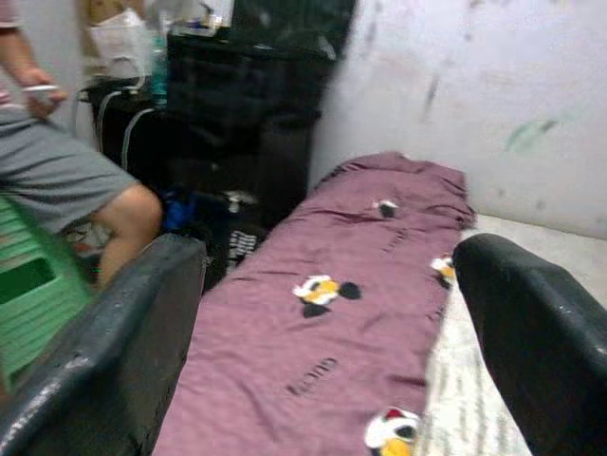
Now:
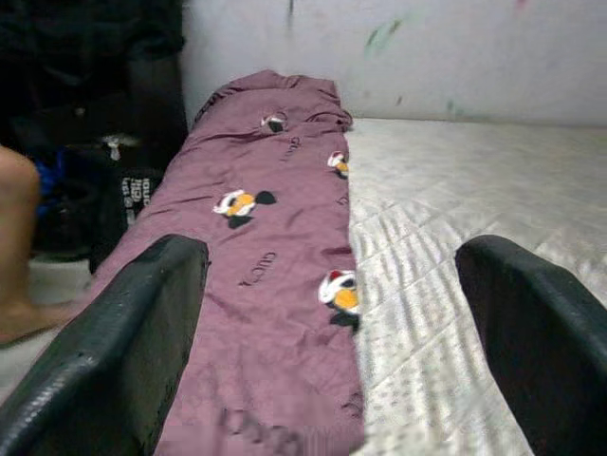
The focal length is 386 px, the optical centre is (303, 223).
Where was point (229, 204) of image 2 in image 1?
[311, 288]
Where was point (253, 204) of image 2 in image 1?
[335, 295]
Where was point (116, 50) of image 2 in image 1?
[252, 121]
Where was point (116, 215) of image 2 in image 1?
[218, 262]
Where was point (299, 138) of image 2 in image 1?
[408, 229]
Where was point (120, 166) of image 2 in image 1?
[235, 219]
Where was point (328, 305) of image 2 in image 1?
[373, 452]
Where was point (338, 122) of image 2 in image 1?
[458, 218]
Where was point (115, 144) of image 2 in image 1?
[235, 199]
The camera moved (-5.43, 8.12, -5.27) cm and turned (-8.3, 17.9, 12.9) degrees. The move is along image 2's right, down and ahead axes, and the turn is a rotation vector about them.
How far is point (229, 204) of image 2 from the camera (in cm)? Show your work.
In image 1: (311, 288)
Lens distortion: small
Corrected for the turn = (311, 288) rotated by (8.3, -17.9, -12.9) degrees = (197, 243)
Parallax in y = 243 − 204 = 39 px
Pixels from centre = 243 − 223 = 20 px
Depth = (focal length × move down − pixels from centre × move ahead) / parallax = (386 × 8.12 − 20 × (-5.27)) / 39 = (3134.32 − (-105.4)) / 39 = 3239.72 / 39 = 83.1 cm
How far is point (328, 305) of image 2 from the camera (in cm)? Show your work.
In image 1: (373, 452)
Lens distortion: small
Corrected for the turn = (373, 452) rotated by (8.3, -17.9, -12.9) degrees = (291, 372)
Parallax in y = 372 − 305 = 67 px
Pixels from centre = 372 − 223 = 149 px
Depth = (focal length × move down − pixels from centre × move ahead) / parallax = (386 × 8.12 − 149 × (-5.27)) / 67 = (3134.32 − (-785.23)) / 67 = 3919.55 / 67 = 58.5 cm
